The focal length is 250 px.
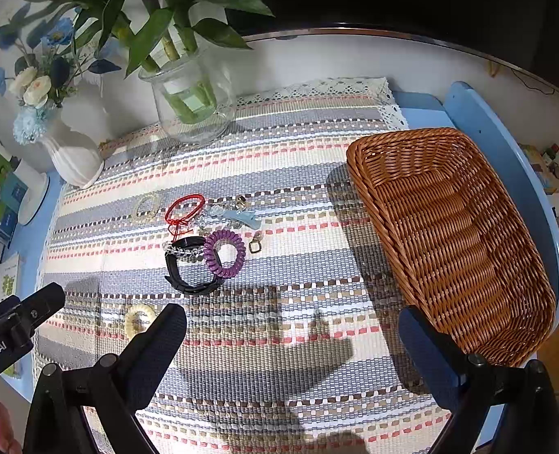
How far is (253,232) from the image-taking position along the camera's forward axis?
0.301 m

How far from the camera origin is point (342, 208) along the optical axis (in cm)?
29.9

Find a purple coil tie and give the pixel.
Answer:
(224, 252)

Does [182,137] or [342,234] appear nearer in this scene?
[342,234]

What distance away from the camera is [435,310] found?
21.7cm

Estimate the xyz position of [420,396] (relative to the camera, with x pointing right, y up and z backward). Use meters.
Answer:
(0.146, -0.178, -0.187)

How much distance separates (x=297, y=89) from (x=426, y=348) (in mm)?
436

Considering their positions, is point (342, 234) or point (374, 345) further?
point (342, 234)

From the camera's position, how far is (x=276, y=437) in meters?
0.191

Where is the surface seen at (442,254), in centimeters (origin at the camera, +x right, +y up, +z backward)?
(18.5, -3.0, -24.2)

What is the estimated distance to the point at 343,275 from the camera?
262 millimetres

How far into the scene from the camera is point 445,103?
0.363 metres

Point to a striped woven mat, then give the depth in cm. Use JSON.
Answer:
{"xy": [262, 371], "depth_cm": 22.7}

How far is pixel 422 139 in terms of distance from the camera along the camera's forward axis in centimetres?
25.8

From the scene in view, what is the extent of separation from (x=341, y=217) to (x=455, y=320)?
0.598 feet

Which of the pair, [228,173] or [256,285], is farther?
[228,173]

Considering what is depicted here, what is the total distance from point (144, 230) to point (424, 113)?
50.0cm

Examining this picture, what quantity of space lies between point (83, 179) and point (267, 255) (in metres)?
0.398

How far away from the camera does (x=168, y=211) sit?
1.060ft
